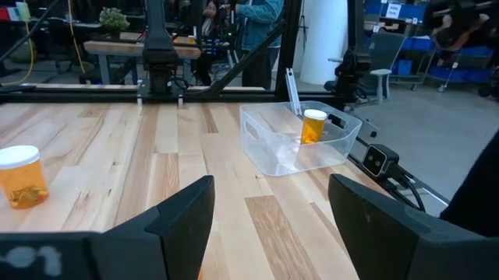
- Which vertical line of a 3x3 composition grid lies farther from the pill bottle at column 23, row 185: left or right?
- right
- If this image were spun half a turn, would the gripper appear left of the white cap at column 18, row 155?
- yes
- Trimming one side off the image so that the pill bottle at column 23, row 185 is cut out, which side goes, the right or left?
- left
